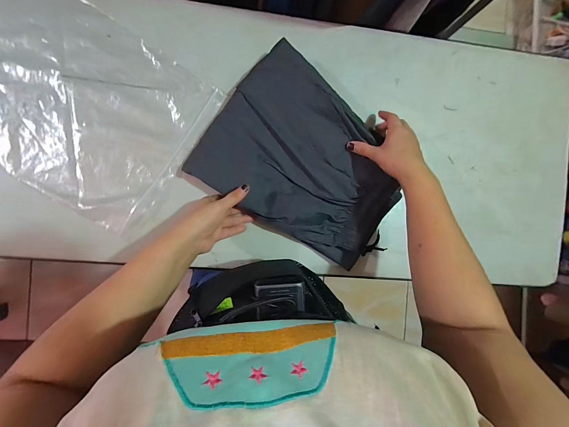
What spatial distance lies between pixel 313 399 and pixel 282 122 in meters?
0.37

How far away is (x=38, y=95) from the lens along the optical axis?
17.37 inches

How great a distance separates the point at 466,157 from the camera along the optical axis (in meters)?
0.52

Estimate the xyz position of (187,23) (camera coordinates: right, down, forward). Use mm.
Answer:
(-161, -314, 460)

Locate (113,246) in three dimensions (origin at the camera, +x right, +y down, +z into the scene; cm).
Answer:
(-27.8, 5.4, 45.4)

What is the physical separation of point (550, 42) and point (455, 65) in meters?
1.08

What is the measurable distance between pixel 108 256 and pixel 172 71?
32.3cm

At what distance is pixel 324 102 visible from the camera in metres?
0.44

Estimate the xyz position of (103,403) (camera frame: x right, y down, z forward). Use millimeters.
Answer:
(-113, 118, 174)

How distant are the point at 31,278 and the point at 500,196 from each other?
1550mm

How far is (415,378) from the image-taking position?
0.623ft

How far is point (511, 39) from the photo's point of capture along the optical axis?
4.179 feet

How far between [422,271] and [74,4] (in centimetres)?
65.6

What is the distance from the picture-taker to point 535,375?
242 mm

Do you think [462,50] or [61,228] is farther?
[462,50]

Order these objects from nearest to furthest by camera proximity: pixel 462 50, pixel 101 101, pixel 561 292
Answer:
pixel 101 101 < pixel 462 50 < pixel 561 292

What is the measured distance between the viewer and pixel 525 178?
1.726 feet

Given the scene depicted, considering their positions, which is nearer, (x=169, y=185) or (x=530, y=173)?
(x=169, y=185)

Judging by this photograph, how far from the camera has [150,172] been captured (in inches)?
18.15

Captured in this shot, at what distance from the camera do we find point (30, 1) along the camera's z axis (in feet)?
1.40

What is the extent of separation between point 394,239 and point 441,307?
17.6 cm

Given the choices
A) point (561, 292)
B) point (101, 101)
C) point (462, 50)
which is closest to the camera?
point (101, 101)

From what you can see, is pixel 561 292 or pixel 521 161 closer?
pixel 521 161
